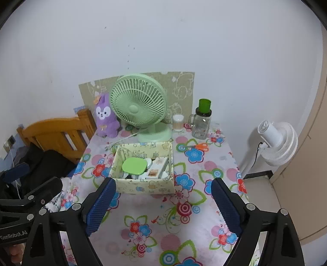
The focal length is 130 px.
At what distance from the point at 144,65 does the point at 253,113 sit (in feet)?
2.241

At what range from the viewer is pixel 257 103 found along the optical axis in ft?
2.098

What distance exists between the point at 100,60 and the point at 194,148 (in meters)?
0.607

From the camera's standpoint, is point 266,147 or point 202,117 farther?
point 266,147

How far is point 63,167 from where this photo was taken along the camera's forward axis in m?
0.775

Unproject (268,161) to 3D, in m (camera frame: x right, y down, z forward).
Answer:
(0.624, 0.153, 0.585)

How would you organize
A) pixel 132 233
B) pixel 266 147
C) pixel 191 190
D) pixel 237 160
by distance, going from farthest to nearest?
pixel 237 160 → pixel 266 147 → pixel 191 190 → pixel 132 233

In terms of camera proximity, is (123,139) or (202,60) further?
(123,139)

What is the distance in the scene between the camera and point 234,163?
49.3 cm

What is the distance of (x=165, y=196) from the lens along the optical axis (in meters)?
0.406

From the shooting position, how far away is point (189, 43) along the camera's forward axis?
47.9 cm

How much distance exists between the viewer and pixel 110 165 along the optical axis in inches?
20.47

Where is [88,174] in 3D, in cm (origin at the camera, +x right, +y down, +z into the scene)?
(-32.1, 17.2, 47.9)

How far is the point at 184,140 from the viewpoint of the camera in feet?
2.038

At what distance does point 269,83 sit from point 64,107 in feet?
4.053

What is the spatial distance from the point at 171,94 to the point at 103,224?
625 millimetres

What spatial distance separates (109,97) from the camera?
456 mm
